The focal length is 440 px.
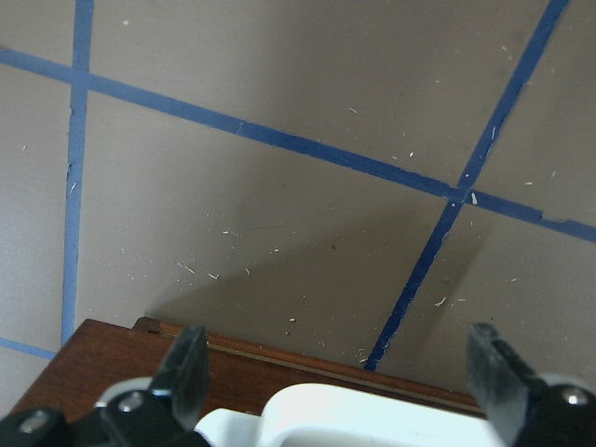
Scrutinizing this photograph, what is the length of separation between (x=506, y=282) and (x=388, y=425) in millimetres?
161

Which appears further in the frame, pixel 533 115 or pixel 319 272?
pixel 319 272

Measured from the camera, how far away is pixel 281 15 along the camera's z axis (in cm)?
23.2

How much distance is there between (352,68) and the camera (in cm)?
24.1

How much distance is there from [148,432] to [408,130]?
0.22m

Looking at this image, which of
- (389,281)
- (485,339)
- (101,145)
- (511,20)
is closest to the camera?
(485,339)

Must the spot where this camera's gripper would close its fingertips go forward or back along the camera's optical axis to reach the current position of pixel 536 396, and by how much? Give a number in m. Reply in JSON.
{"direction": "back", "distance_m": 0.061}

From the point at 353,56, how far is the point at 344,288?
15.4 centimetres

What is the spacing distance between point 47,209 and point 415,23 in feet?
0.87

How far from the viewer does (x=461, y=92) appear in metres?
0.24

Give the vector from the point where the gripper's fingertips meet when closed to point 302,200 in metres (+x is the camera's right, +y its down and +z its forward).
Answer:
(-0.013, -0.053, 0.121)

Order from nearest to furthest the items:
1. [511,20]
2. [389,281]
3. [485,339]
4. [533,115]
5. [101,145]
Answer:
[485,339] < [511,20] < [533,115] < [101,145] < [389,281]

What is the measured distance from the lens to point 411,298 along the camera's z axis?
0.31 meters

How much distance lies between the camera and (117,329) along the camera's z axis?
313 mm

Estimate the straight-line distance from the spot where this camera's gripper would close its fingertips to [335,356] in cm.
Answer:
19.1

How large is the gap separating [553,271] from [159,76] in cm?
27.8

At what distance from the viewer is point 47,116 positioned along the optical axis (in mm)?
268

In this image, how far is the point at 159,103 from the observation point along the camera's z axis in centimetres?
25.9

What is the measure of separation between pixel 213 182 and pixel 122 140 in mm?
62

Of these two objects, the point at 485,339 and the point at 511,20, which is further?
the point at 511,20

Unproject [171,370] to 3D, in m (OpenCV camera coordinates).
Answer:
(-0.035, 0.038, 0.113)

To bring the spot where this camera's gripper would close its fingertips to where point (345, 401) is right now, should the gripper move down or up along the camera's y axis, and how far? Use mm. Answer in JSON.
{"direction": "down", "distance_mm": 37}

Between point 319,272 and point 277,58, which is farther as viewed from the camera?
point 319,272

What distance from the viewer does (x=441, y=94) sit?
9.60 inches

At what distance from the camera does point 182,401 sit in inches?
4.37

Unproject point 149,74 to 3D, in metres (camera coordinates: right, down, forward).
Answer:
(-0.090, -0.086, 0.252)

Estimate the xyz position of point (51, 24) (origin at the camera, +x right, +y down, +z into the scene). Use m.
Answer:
(-0.142, -0.111, 0.243)
